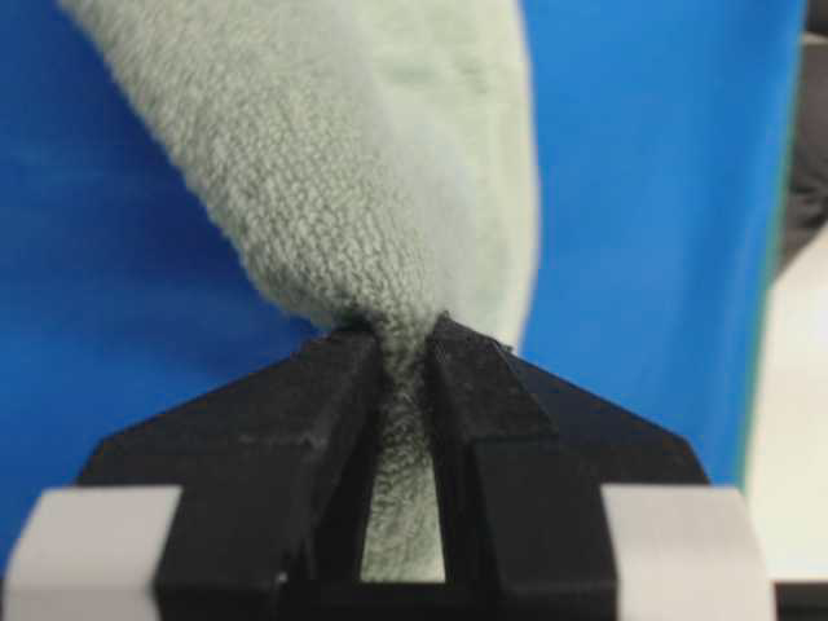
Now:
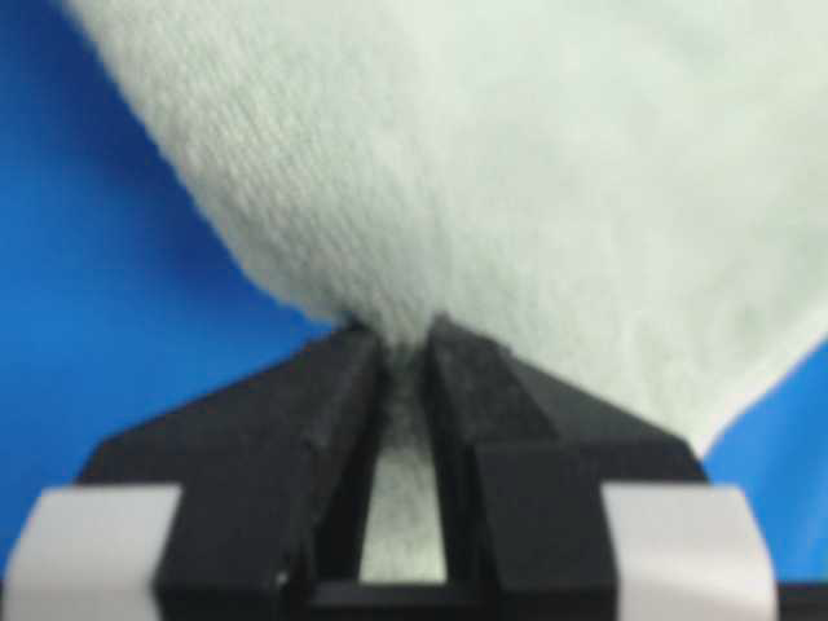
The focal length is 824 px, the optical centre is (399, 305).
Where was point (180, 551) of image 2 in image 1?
on the gripper
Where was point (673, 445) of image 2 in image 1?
on the gripper
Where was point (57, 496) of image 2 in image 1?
on the gripper
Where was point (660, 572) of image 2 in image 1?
on the gripper
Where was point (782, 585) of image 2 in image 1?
on the gripper
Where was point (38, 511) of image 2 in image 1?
on the gripper
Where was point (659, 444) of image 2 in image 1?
on the gripper
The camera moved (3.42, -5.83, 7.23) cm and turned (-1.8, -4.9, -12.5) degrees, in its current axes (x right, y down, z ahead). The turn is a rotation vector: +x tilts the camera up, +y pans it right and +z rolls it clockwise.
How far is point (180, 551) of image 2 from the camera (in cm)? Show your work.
In image 1: it moves with the camera, so can't triangulate
Depth by eye ≈ 9.2 cm
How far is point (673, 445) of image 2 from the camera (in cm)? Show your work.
In image 1: it moves with the camera, so can't triangulate
Depth by eye ≈ 11.2 cm
